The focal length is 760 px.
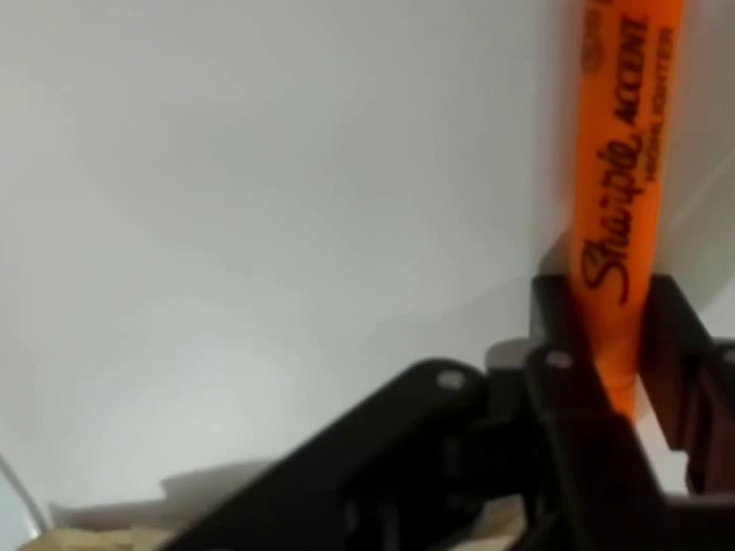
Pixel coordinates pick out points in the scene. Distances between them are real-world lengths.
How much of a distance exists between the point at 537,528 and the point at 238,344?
0.342 ft

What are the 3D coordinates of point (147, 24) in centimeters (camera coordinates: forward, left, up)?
(15.5, 4.3, 5.0)

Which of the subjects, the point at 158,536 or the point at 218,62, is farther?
the point at 158,536

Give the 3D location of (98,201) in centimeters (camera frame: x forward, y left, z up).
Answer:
(17.3, 5.7, 1.6)

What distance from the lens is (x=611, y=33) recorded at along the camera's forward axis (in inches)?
4.98

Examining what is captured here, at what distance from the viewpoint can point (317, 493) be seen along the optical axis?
0.319 feet

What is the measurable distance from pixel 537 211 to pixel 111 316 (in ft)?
0.331

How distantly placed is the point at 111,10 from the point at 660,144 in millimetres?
110

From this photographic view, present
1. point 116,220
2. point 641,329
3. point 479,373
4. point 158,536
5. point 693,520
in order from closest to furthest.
1. point 693,520
2. point 479,373
3. point 641,329
4. point 116,220
5. point 158,536

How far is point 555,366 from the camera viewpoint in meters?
0.123

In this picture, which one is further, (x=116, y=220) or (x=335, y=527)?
(x=116, y=220)

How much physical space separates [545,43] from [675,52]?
0.025 metres

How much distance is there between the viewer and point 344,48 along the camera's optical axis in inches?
5.90

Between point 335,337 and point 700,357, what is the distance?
0.083m

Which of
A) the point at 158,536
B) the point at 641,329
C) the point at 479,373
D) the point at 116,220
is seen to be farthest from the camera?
the point at 158,536

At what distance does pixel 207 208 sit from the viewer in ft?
0.555

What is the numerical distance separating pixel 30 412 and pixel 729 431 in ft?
0.538

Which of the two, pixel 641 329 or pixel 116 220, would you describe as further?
pixel 116 220

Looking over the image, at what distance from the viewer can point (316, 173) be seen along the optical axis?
16.2cm

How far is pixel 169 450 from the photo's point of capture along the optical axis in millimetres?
198

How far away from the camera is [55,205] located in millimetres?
175

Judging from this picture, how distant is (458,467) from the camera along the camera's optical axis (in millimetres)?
120

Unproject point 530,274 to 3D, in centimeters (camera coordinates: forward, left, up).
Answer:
(16.4, -3.6, 0.0)
